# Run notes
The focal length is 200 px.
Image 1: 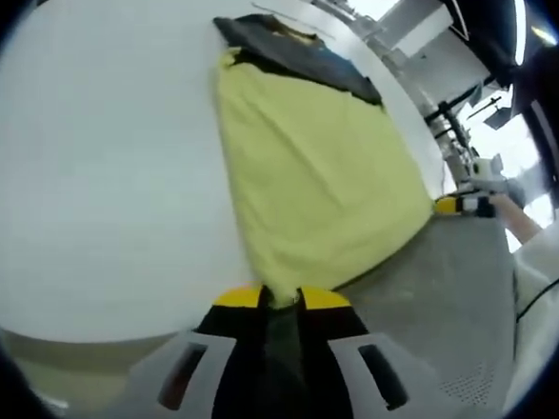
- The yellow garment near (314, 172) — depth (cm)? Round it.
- around 18 cm
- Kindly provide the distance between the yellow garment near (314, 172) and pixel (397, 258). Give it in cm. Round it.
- around 16 cm
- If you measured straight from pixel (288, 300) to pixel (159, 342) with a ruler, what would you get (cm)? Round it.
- around 8 cm
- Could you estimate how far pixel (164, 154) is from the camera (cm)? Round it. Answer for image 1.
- around 12 cm
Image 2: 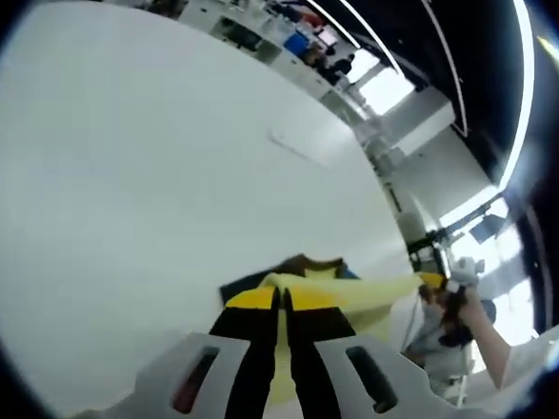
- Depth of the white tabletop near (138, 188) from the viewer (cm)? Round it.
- around 19 cm
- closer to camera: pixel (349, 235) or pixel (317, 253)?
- pixel (317, 253)
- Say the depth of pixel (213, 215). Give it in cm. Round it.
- around 25 cm
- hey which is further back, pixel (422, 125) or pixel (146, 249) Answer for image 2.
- pixel (422, 125)
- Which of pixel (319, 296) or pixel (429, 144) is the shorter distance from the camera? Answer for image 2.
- pixel (319, 296)
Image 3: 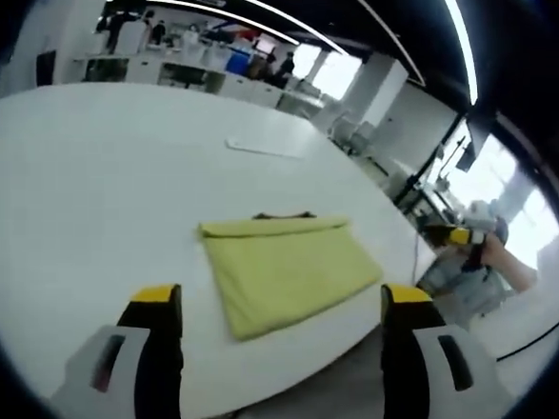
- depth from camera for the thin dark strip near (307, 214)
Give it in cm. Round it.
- around 47 cm
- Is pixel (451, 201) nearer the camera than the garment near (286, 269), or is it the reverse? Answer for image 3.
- the garment near (286, 269)
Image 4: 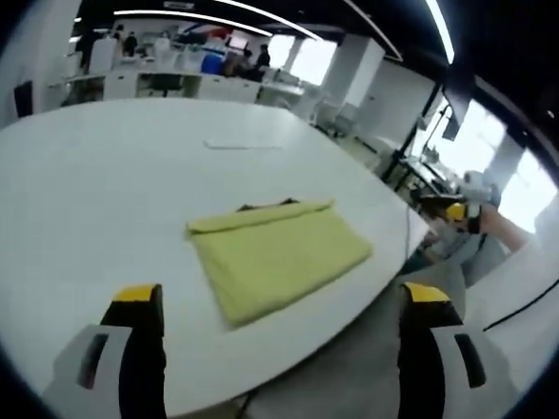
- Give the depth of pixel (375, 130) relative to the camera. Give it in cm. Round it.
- around 462 cm
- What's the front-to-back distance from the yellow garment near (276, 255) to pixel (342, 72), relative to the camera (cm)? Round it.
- around 327 cm
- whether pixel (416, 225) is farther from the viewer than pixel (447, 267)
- yep
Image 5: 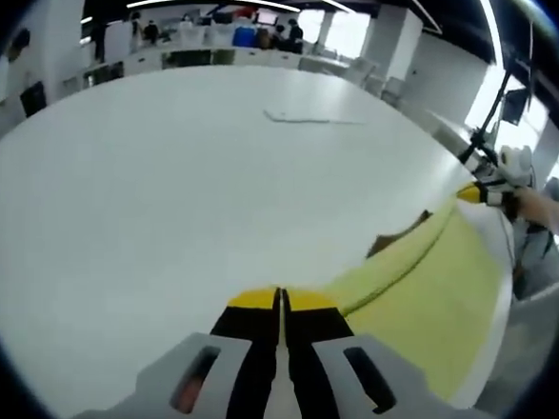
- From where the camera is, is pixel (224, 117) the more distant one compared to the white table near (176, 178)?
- yep
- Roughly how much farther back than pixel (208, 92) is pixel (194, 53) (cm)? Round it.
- around 168 cm
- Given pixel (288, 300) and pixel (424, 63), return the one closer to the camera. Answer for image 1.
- pixel (288, 300)
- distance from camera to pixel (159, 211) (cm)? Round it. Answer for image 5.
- around 17 cm
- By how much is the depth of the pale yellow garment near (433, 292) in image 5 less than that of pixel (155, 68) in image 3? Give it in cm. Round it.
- 129 cm
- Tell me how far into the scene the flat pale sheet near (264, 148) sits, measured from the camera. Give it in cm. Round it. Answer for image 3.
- around 66 cm
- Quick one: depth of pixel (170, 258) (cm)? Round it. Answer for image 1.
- around 10 cm
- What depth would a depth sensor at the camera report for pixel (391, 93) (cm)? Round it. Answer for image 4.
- around 397 cm
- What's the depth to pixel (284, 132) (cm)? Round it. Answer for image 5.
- around 32 cm
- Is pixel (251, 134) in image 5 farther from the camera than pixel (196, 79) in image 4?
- nope
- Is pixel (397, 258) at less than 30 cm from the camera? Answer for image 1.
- yep
